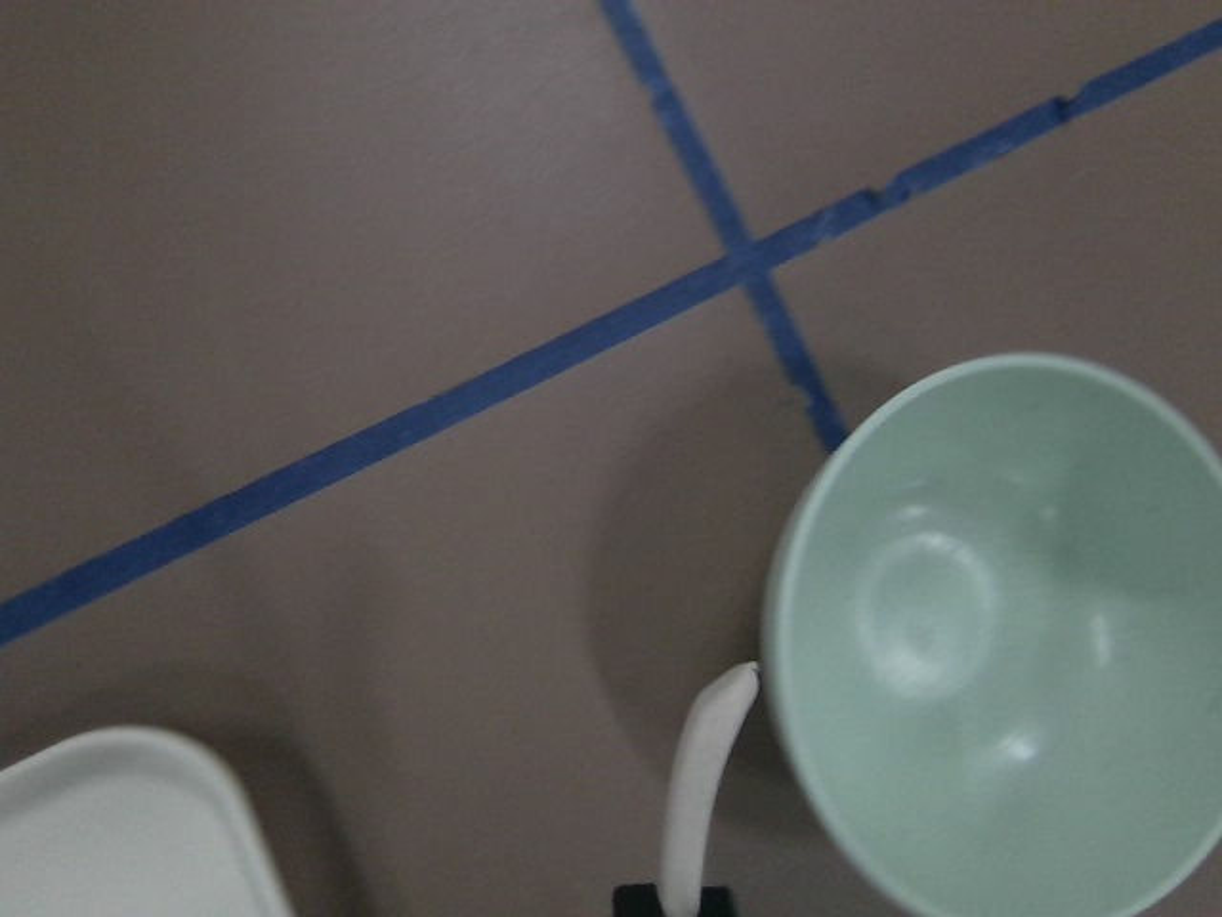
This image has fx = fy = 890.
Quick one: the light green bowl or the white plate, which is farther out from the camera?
light green bowl

